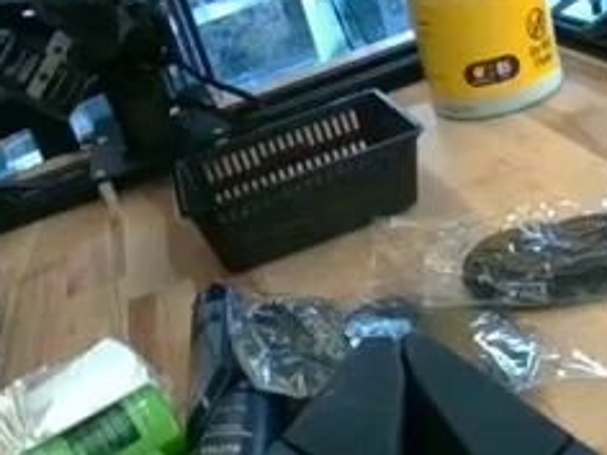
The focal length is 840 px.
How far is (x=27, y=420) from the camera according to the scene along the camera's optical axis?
0.416 meters

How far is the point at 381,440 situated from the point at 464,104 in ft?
1.929

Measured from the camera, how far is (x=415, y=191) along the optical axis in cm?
52.8

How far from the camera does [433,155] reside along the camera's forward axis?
604 mm

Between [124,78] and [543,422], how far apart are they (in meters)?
0.671

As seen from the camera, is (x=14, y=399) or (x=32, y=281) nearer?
(x=14, y=399)

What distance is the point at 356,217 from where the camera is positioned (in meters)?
0.527

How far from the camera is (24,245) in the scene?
2.300ft

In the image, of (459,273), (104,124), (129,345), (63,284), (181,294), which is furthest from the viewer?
(104,124)

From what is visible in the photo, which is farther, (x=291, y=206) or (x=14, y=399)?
(x=291, y=206)

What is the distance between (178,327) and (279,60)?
11.978 ft

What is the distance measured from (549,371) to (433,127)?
1.119 feet

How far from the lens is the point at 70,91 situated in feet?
1.905

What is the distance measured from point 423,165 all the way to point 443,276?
0.171m

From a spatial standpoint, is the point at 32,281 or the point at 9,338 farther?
the point at 32,281

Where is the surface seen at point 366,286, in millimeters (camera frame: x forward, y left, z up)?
(464, -36, -33)

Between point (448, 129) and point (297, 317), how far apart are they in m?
0.293

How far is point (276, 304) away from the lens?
413mm

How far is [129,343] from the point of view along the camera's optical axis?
1.611ft

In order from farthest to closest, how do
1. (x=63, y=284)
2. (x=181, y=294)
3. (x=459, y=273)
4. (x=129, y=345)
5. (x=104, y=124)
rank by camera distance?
(x=104, y=124) → (x=63, y=284) → (x=181, y=294) → (x=129, y=345) → (x=459, y=273)

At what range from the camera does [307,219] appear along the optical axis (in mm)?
520

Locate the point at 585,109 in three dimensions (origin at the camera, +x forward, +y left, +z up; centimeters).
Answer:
(59.8, -20.5, 8.6)

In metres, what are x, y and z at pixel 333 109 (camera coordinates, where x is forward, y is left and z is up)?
(0.600, -0.022, 0.085)
